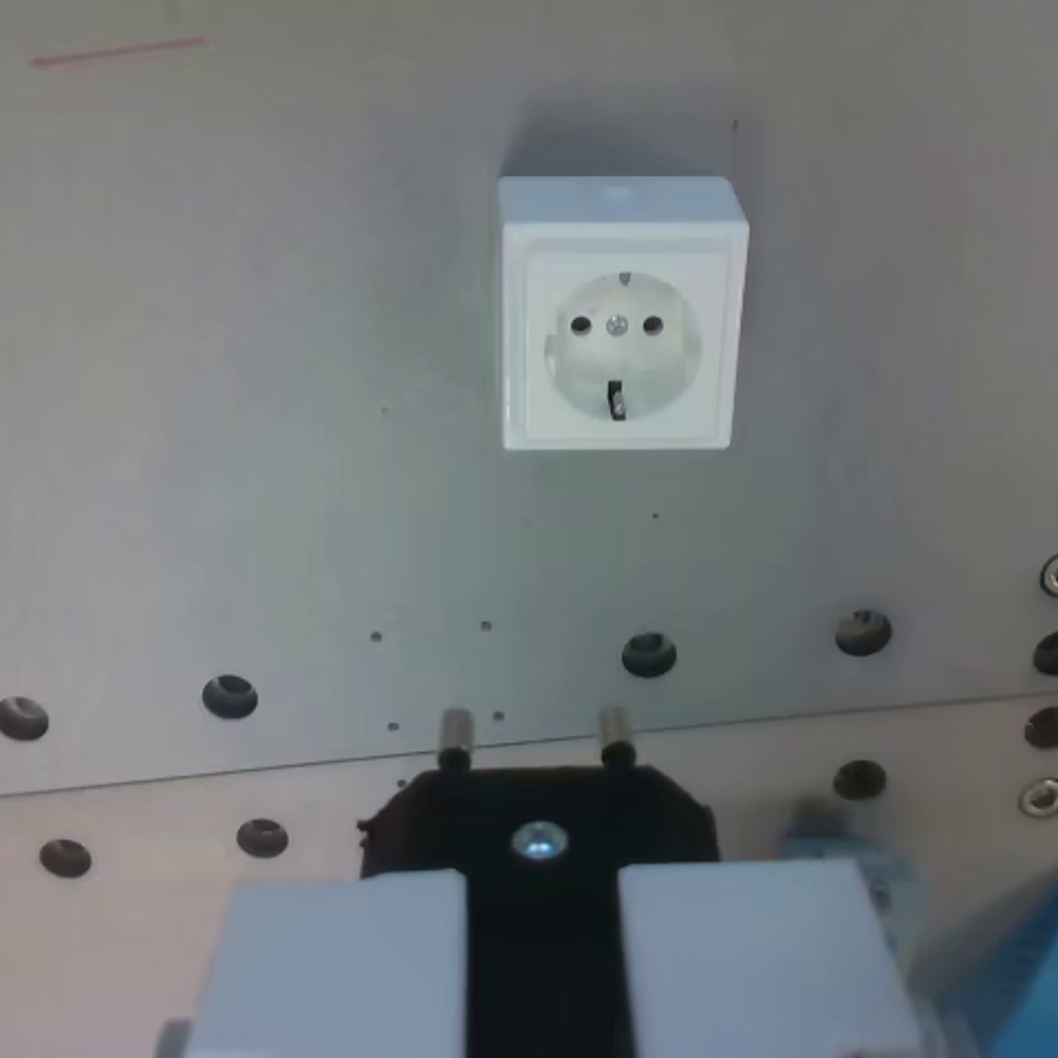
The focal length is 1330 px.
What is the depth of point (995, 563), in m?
0.425
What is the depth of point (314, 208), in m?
0.372
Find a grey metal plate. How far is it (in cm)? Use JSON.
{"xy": [148, 430], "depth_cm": 40.3}
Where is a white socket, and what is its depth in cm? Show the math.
Location: (620, 270)
Opposite edges: (622, 179), (622, 448)
Size in pixels = 448 - 179 = 269 px
Physical size ~ 7.3 cm
Depth = focal length * physical size / size in pixels = 1330 * 7.3 / 269 = 36.1 cm
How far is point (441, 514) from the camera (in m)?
0.416
